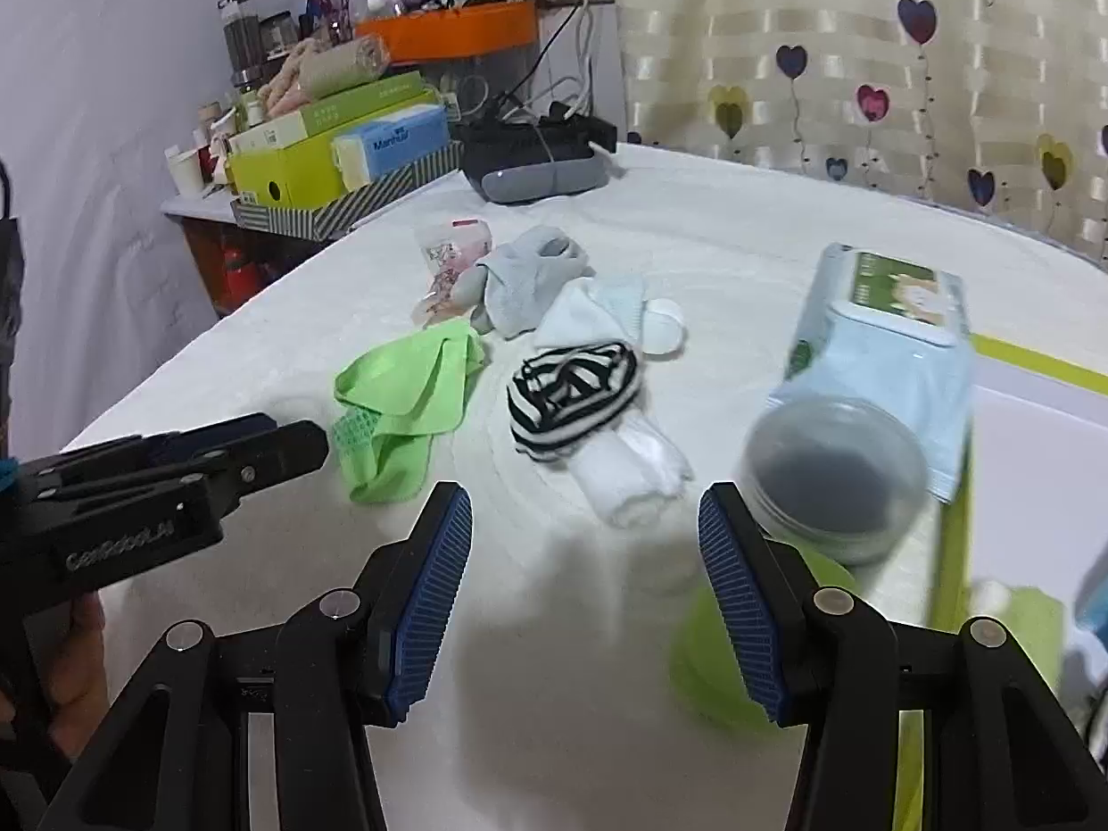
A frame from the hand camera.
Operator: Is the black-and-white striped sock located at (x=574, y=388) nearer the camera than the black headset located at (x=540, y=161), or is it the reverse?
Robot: The black-and-white striped sock sits closer.
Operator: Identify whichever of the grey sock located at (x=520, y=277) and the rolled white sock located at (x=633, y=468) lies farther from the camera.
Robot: I'd go with the grey sock.
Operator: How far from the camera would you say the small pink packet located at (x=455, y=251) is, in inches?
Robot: Looks like 13.5 in.
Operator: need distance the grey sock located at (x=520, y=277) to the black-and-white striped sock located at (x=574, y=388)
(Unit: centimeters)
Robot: About 11.4 cm, straight-line.
